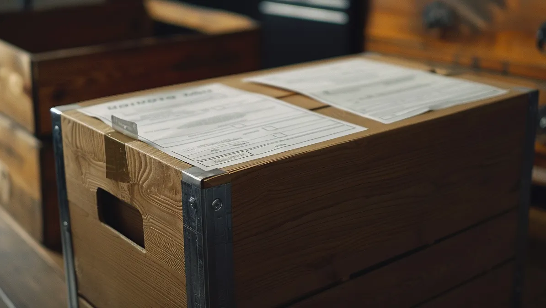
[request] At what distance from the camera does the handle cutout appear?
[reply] Approx. 1.18 meters.
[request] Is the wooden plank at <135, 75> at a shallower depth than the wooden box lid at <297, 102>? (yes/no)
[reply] No.
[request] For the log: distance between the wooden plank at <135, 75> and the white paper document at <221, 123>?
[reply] Approx. 0.49 meters.
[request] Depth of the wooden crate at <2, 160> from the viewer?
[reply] Approx. 1.70 meters.
